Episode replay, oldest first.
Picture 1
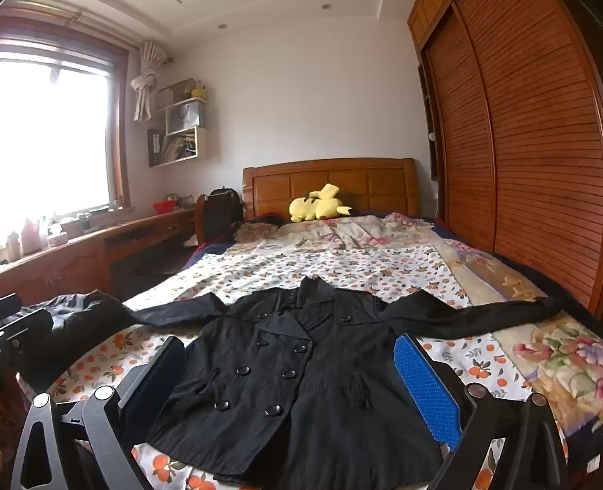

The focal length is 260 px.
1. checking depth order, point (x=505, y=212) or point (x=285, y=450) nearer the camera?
Point (x=285, y=450), I think.
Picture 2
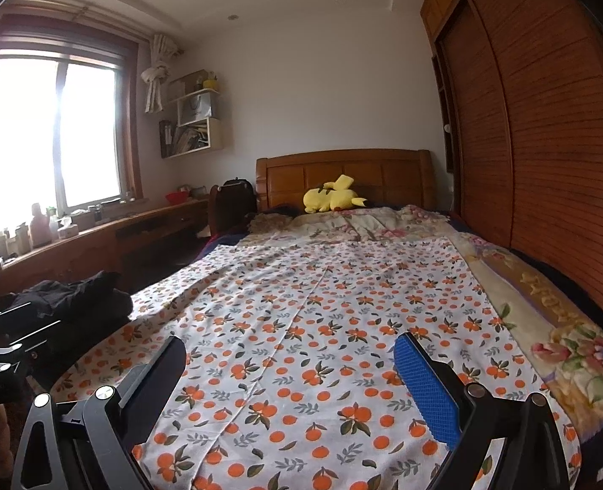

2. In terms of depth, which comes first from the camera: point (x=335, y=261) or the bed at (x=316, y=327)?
The bed at (x=316, y=327) is the nearer one.
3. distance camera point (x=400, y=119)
Its depth is about 192 cm.
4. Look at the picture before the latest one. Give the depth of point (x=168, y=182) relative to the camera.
I'd estimate 239 cm.
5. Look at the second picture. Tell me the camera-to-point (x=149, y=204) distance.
Close to 199 cm.
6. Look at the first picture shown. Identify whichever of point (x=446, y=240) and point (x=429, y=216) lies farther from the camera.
My answer is point (x=429, y=216).
